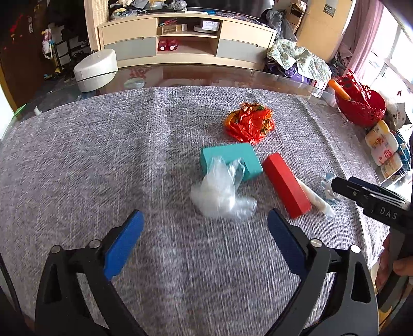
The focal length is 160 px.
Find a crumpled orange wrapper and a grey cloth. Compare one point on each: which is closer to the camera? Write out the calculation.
Crumpled orange wrapper: at (249, 124), depth ≈ 18.9 cm
Grey cloth: at (103, 160), depth ≈ 16.4 cm
Compare the depths: 16.4 < 18.9
Closer to the camera: grey cloth
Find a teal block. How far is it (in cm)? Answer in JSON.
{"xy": [231, 158], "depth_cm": 16.6}
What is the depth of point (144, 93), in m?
0.24
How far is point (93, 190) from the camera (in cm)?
14.3
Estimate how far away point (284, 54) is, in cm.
105.3
